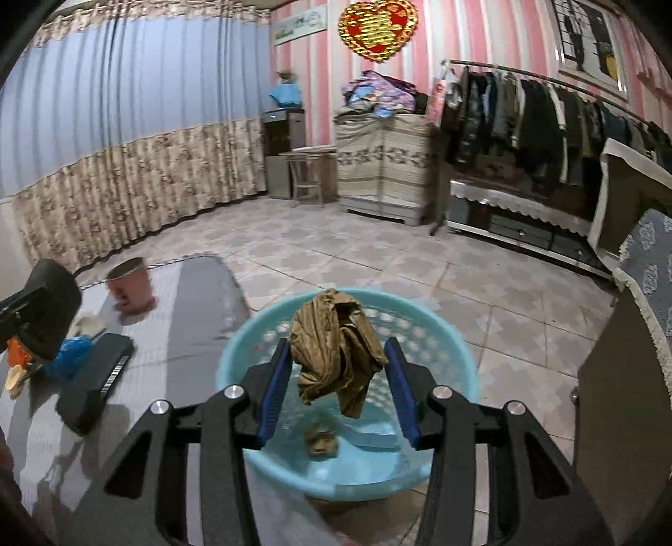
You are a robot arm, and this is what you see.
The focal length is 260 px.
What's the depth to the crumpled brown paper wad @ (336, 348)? Roughly 10.2 cm from the viewpoint.
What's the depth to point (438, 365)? Roughly 27.2 cm from the viewpoint.
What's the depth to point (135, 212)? Roughly 179.6 cm from the viewpoint.
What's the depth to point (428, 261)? Roughly 144.3 cm from the viewpoint.
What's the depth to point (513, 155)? Roughly 145.8 cm from the viewpoint.
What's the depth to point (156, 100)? Roughly 152.5 cm from the viewpoint.
